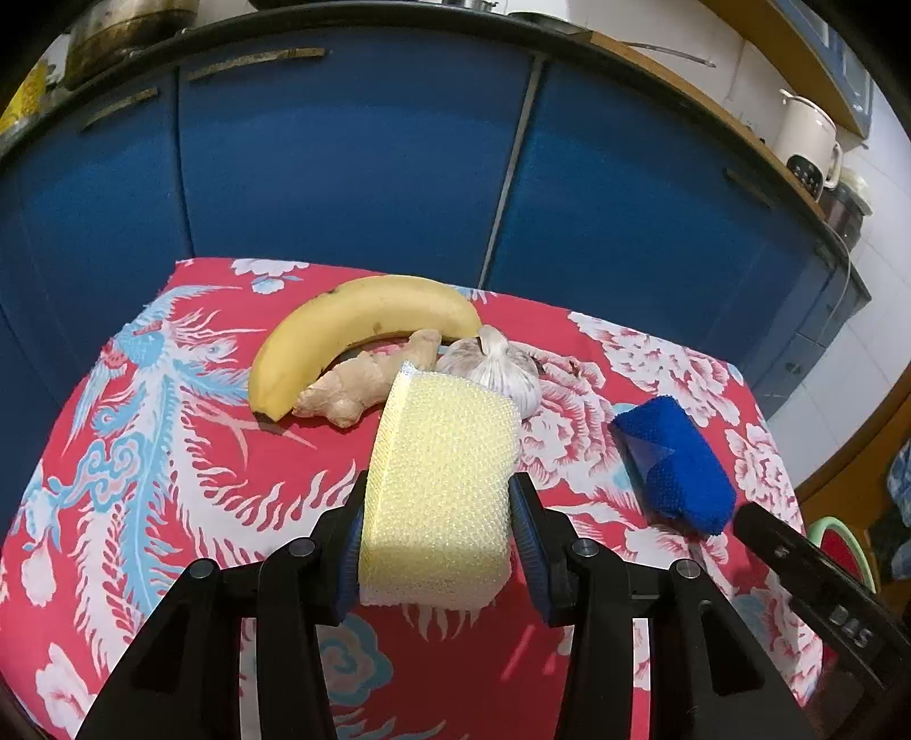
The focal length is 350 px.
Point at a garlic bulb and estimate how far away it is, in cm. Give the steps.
Location: (501, 365)
Edge pixels: (454, 343), (541, 393)
Size in pixels = √((541 - 454)² + (393 - 343)²) = 100 px
Actual size ≈ 5.0 cm
Distance = focal length · actual size / size in pixels = 350 · 5.0 / 100 = 17.5 cm
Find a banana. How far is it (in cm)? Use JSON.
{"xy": [353, 331], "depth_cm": 18.6}
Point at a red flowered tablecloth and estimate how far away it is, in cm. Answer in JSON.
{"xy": [171, 513], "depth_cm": 11.7}
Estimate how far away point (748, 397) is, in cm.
25.5
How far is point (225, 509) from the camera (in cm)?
12.6
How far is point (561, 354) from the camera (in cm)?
23.5
